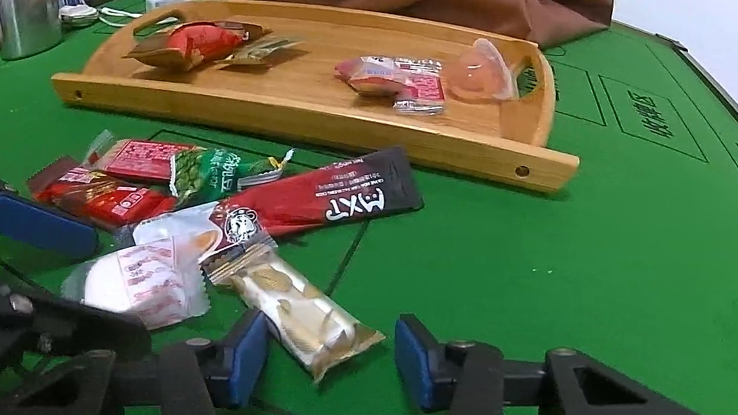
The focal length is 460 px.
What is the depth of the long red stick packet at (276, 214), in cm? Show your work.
Physical size ≈ 2.6 cm
Edges: (269, 182), (282, 235)
Size in the image = √((282 - 269)² + (235 - 182)²) = 55 px
Distance from the camera = focal length × physical size / size in the image = 460 × 2.6 / 55 = 21.7 cm
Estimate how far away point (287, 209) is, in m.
0.217
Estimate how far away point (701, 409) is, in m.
0.141
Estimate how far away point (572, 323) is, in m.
0.184
